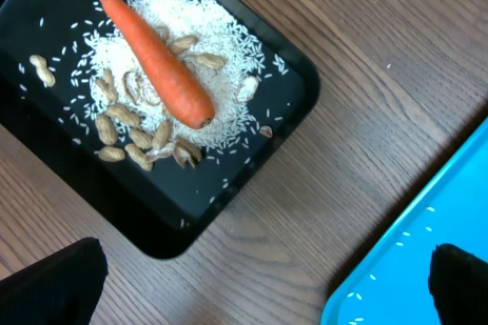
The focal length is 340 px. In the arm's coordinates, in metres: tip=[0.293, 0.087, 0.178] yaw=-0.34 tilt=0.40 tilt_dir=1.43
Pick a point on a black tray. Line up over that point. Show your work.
Black tray: pixel (20, 14)
Where the gripper would land: (287, 165)
Offset right in the image ≈ -0.225 m
Offset up in the image ≈ 0.123 m
Image right, in the arm's axes = (cos(yaw), sin(yaw)) = (cos(-0.34), sin(-0.34)) = (0.943, -0.333)
Image up, in the arm's axes = (-sin(yaw), cos(yaw)) = (0.333, 0.943)
Move = offset right × image right + offset up × image up = -0.225 × (0.943, -0.333) + 0.123 × (0.333, 0.943) = (-0.171, 0.191) m
New position = tip + move = (0.293, 0.087) + (-0.171, 0.191) = (0.122, 0.278) m
Length of the move = √((-0.171)² + 0.191²) = 0.256 m
Lined up already (within 0.02 m)? 0.256 ≥ 0.02, so no
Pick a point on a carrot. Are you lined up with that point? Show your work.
Carrot: pixel (157, 60)
Where the gripper would land: (287, 165)
Offset right in the image ≈ -0.092 m
Offset up in the image ≈ 0.079 m
Image right, in the arm's axes = (cos(yaw), sin(yaw)) = (cos(-0.34), sin(-0.34)) = (0.943, -0.333)
Image up, in the arm's axes = (-sin(yaw), cos(yaw)) = (0.333, 0.943)
Move = offset right × image right + offset up × image up = -0.092 × (0.943, -0.333) + 0.079 × (0.333, 0.943) = (-0.060, 0.105) m
New position = tip + move = (0.293, 0.087) + (-0.060, 0.105) = (0.233, 0.192) m
Length of the move = √((-0.060)² + 0.105²) = 0.121 m
Lined up (within 0.02 m)? 0.121 ≥ 0.02, so no
